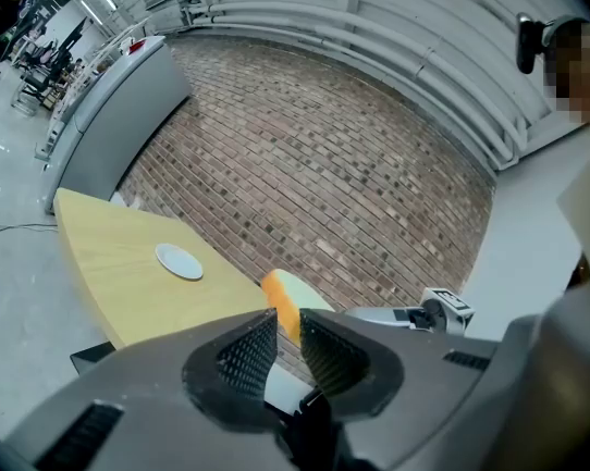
the surface at x=322, y=339 depth estimate (cm):
8
the plate at pixel x=177, y=263 z distance from camera (cm):
43
the surface at x=242, y=158 camera distance (cm):
101
depth reading for the surface at x=308, y=339 (cm):
10
measured depth of the surface at x=303, y=121 (cm):
101
